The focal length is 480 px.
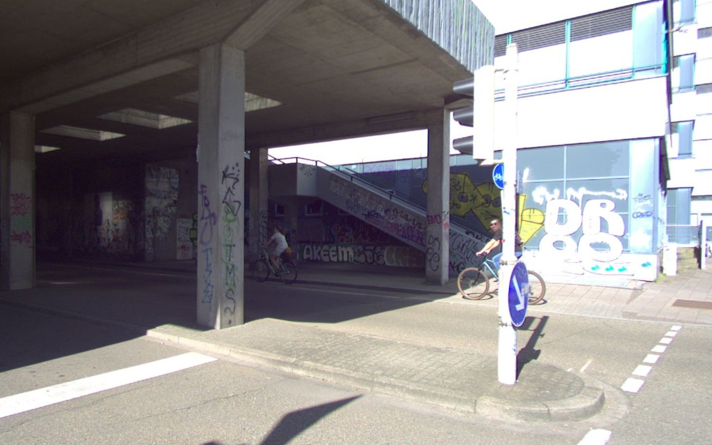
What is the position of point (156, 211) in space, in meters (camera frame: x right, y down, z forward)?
(-9.27, -0.48, 21.68)

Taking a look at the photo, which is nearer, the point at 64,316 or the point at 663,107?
the point at 64,316

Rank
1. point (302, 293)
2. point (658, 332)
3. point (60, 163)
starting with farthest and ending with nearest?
point (60, 163)
point (302, 293)
point (658, 332)

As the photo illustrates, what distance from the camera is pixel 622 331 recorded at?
7970 mm

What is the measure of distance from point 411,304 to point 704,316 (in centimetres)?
534

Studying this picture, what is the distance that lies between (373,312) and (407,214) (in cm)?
730

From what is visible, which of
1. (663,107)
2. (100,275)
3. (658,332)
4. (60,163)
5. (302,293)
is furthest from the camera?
(60,163)

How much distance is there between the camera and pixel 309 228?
20721 mm

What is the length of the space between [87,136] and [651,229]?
19064mm

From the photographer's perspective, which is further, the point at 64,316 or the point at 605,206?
the point at 605,206

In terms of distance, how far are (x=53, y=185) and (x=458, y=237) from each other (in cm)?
2332

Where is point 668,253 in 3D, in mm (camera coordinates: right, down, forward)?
(9995, 968, 16305)

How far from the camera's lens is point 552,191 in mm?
15631

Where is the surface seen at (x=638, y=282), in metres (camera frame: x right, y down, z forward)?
(7.82, 1.62, 14.02)

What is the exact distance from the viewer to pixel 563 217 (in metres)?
15.3

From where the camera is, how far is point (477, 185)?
1681 cm

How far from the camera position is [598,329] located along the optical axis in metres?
8.20

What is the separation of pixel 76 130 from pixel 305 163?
888cm

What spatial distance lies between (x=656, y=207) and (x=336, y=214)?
35.4 feet

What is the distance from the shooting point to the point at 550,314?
9.69m

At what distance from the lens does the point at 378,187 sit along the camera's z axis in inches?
742

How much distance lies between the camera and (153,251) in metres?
21.5
